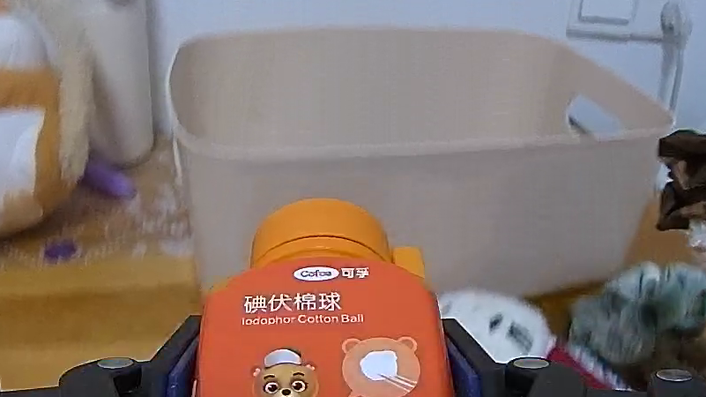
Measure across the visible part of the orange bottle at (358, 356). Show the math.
Real size: about 4.5 cm
Edges: (198, 360), (446, 354)
Apparent size = sqrt((446 - 198)^2 + (360 - 354)^2) = 248 px
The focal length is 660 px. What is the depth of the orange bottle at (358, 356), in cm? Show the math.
Depth = focal length * real size / apparent size = 660 * 4.5 / 248 = 12.0 cm
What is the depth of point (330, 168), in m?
0.297
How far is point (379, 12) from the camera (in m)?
0.589
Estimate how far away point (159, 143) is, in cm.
57.2
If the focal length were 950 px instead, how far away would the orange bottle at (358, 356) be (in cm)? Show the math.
Depth = focal length * real size / apparent size = 950 * 4.5 / 248 = 17.2 cm
